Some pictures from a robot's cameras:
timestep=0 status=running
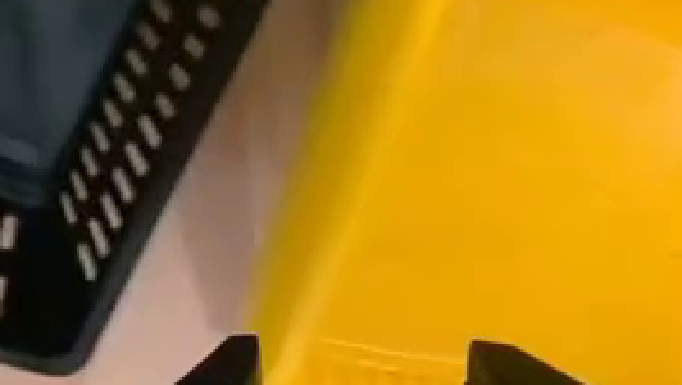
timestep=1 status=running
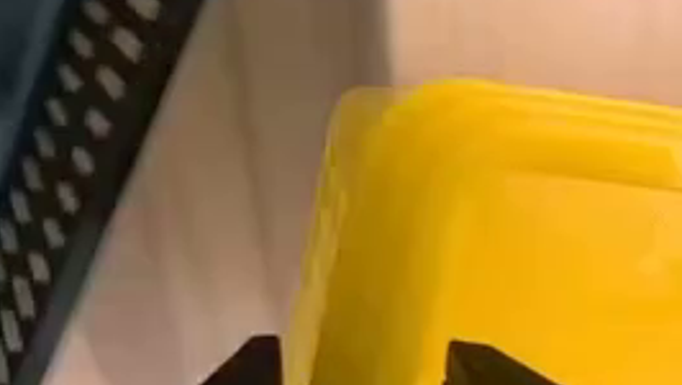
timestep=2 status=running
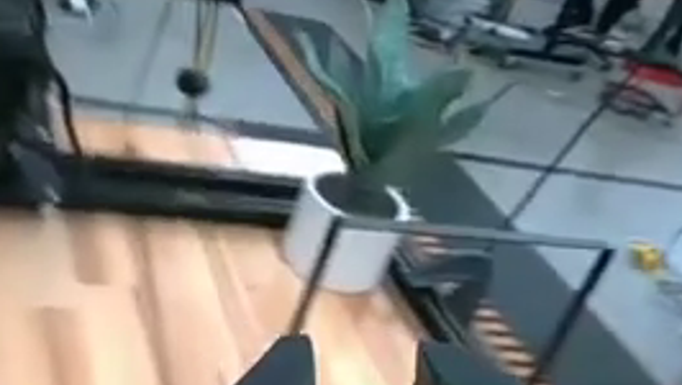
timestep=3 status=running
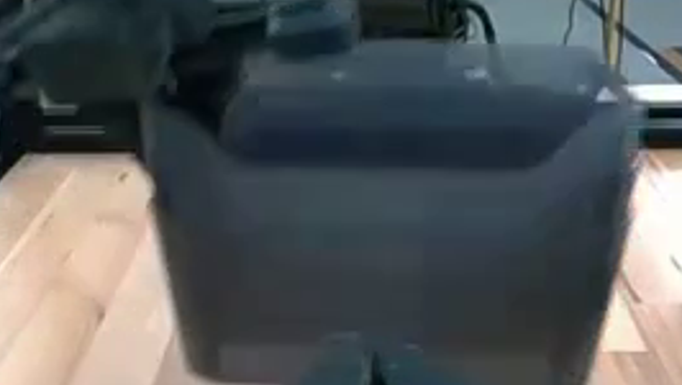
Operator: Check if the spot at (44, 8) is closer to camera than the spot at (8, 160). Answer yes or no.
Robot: yes
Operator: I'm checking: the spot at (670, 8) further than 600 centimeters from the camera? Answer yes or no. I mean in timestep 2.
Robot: no
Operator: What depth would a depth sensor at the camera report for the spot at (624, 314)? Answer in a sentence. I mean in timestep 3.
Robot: Its depth is about 50.4 centimeters.
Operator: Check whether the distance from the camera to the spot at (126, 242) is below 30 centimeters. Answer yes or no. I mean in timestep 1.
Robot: yes
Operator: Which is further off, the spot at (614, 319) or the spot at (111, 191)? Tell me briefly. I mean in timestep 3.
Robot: Farther: the spot at (111, 191)
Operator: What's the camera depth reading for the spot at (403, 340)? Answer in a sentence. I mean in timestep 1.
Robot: The spot at (403, 340) sits about 10.0 centimeters away.
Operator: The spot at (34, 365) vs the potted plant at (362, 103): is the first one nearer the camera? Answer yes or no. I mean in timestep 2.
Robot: yes
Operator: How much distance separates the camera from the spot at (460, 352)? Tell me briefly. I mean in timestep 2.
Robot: Roughly 9.9 centimeters from the viewpoint.
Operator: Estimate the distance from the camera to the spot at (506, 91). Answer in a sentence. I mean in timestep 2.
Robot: That's 400.4 centimeters.
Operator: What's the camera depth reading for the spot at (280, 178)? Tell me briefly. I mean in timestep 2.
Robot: Estimated at 83.6 centimeters.
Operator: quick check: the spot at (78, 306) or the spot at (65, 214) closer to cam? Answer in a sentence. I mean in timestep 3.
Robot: The spot at (78, 306) is closer to the camera.
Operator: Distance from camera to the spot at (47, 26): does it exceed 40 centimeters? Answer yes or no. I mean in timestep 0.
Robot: no
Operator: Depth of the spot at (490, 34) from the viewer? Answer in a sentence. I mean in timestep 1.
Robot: It's 19.6 centimeters away.
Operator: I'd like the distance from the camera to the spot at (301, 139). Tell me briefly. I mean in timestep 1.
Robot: 19.2 centimeters.
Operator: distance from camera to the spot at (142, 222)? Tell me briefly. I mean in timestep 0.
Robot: About 17.4 centimeters.
